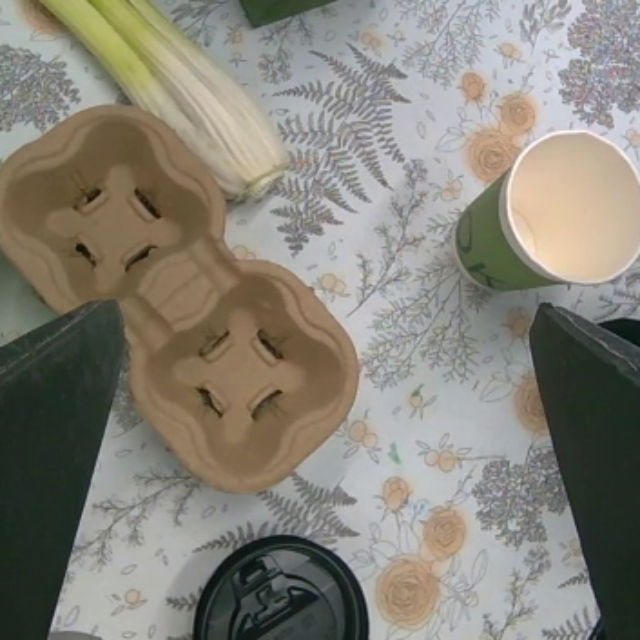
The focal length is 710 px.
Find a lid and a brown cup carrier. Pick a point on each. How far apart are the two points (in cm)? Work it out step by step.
Lid: pixel (281, 601), depth: about 38.3 cm
Brown cup carrier: pixel (104, 209), depth: about 40.5 cm
Offset across the image: about 23.6 cm
Depth offset = 40.5 - 38.3 = 2.2 cm
Straight-line distance = sqrt(offset across the image^2 + depth offset^2) = sqrt(23.6^2 + 2.2^2) = 23.7 cm
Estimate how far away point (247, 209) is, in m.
0.456
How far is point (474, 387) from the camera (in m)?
0.464
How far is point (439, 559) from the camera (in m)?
0.433
